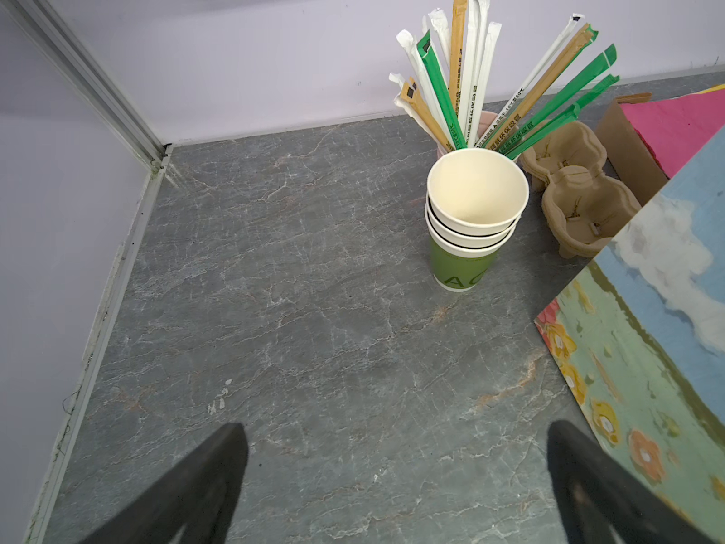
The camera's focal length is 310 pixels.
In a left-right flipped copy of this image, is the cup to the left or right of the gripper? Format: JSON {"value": "left"}
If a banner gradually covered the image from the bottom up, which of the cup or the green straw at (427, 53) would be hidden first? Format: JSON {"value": "the cup"}
